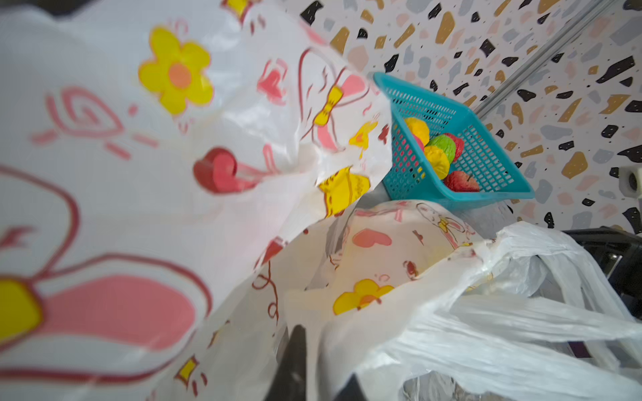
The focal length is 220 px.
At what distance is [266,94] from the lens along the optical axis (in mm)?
110

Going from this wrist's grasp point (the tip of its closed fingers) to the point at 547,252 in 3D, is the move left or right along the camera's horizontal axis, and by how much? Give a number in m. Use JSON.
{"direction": "right", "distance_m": 0.177}

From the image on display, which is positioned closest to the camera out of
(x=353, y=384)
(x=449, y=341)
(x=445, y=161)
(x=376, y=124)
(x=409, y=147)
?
(x=353, y=384)

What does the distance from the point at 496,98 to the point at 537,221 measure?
1.197 ft

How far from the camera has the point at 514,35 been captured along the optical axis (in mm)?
550

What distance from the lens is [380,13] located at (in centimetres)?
44.1

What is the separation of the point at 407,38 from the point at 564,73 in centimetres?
45.9

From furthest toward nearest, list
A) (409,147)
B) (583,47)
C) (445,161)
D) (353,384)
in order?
(583,47), (445,161), (409,147), (353,384)

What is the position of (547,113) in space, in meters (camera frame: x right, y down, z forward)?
(0.630, -0.241, 0.616)

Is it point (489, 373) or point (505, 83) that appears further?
point (505, 83)

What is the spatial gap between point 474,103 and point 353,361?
86.6 cm

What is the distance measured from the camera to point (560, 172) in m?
0.590

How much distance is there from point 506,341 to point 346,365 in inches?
3.34

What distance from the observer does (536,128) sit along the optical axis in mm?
635

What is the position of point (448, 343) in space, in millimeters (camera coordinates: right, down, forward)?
(62, 60, 106)

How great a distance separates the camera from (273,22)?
0.353 ft

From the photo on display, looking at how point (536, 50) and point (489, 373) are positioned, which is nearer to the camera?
point (489, 373)

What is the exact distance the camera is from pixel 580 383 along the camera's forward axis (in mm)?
115

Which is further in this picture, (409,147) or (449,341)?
(409,147)

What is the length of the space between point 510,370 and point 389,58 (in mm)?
579

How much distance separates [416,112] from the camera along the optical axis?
0.507m

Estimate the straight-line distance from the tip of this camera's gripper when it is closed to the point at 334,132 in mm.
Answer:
106

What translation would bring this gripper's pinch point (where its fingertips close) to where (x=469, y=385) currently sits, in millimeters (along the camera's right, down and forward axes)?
(75, 32, 16)

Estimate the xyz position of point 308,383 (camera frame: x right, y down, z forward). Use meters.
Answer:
(-0.003, 0.056, 0.077)

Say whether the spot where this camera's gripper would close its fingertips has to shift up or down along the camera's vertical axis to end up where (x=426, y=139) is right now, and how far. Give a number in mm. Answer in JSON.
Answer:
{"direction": "up", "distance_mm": 181}

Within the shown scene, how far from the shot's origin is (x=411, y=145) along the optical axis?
0.332 meters
